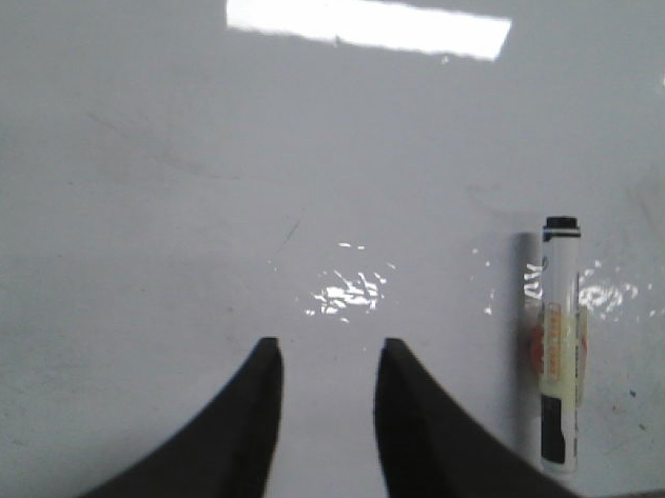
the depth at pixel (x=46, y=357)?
Approx. 21.7 cm.
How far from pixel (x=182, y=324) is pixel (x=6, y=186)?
Approx. 9.1 cm.
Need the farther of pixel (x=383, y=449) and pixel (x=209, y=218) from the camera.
Pixel (x=209, y=218).
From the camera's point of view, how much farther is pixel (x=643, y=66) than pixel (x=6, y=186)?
Approx. 8.0 cm.
